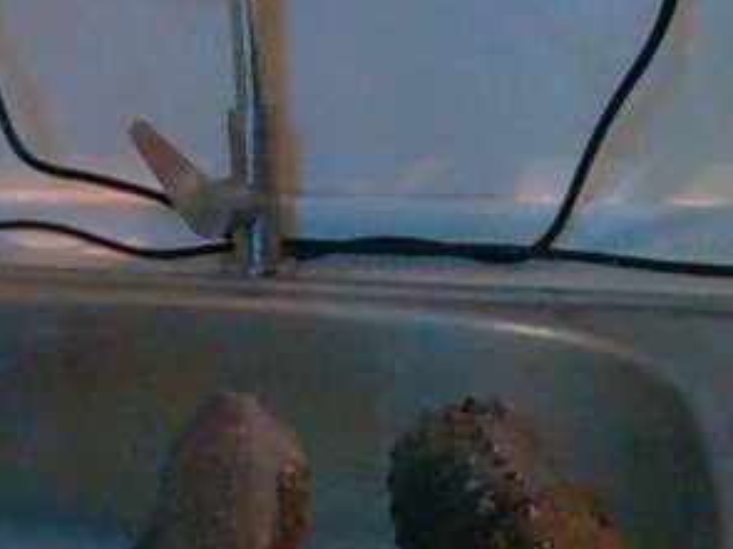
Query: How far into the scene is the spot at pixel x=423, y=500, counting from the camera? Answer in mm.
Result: The camera is 94 millimetres from the spot at pixel x=423, y=500.
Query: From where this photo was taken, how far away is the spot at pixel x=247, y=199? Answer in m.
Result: Somewhere near 0.515 metres.
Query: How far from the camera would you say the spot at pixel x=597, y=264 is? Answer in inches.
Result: That's 20.6 inches.
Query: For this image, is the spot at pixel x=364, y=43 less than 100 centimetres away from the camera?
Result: yes
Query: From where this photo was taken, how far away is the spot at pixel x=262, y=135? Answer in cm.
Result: 52.4 centimetres, roughly.
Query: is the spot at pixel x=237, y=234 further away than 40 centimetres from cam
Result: yes
